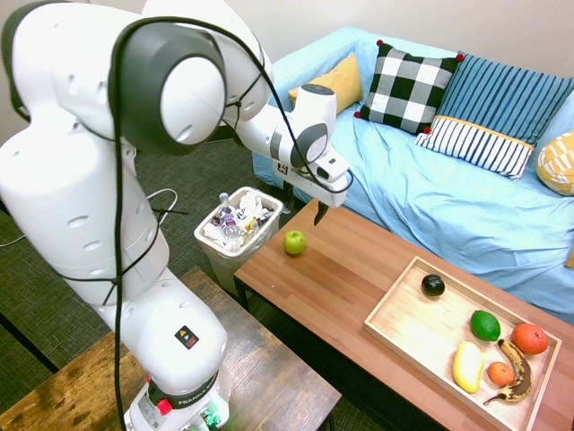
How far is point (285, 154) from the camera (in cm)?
66.1
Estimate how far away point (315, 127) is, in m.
0.66
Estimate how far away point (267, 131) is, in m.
0.67
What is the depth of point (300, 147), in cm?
64.8
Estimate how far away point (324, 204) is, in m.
0.85
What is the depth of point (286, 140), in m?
0.65
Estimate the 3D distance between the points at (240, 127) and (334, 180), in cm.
23.3
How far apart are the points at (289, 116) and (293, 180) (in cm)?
22.6
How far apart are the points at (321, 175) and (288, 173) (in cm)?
12.1
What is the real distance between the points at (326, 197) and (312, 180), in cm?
4.9
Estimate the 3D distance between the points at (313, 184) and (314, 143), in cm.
17.5
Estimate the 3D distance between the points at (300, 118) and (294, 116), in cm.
1.3
